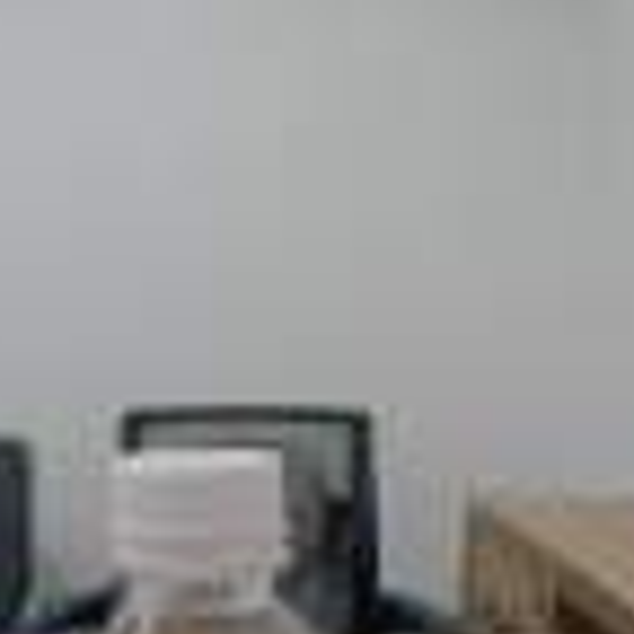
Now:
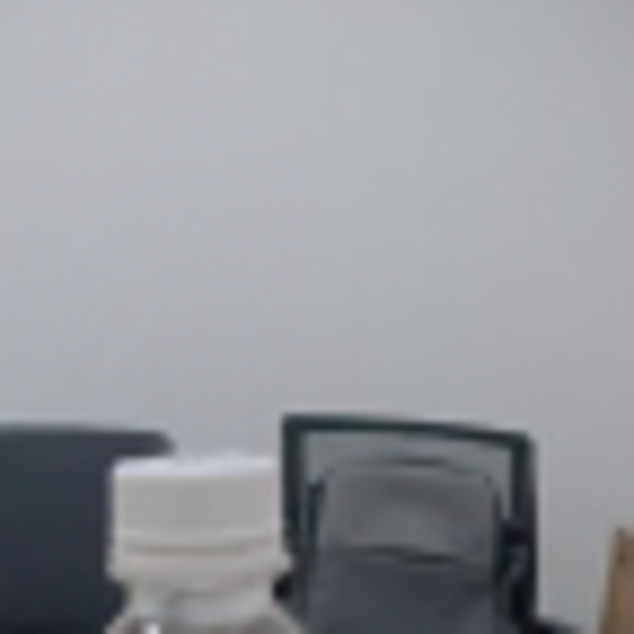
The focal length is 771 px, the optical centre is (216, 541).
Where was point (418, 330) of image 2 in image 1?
[271, 319]
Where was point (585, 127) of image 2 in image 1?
[438, 104]
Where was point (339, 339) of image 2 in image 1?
[193, 334]
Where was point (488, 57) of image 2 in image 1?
[335, 45]
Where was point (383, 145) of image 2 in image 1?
[229, 142]
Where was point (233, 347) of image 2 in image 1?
[92, 350]
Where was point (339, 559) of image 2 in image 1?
hidden
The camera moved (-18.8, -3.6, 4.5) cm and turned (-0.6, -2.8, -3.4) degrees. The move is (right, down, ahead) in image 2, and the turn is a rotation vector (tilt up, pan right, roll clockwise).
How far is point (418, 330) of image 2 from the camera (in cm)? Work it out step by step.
Same point in image 1: (271, 319)
Lens distortion: too large to triangulate
Estimated depth ~ 145.4 cm
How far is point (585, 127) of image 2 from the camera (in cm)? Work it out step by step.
Same point in image 1: (438, 104)
Lens distortion: too large to triangulate
Estimated depth ~ 131.5 cm
